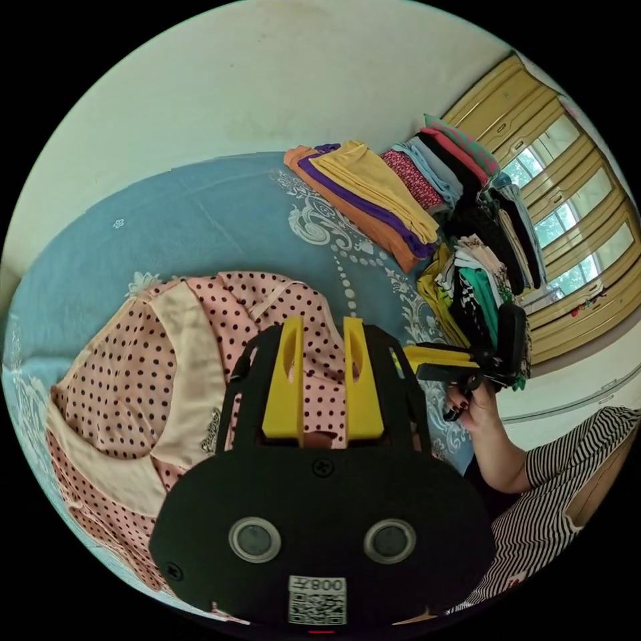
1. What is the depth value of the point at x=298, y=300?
Estimated at 26.3 centimeters.
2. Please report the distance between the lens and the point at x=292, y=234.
I'd say 32.7 centimeters.
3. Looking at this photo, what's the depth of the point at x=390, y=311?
Looks like 35.7 centimeters.
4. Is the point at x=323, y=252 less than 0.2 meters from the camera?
no
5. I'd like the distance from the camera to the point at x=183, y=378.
I'd say 16.8 centimeters.
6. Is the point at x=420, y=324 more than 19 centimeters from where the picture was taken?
yes
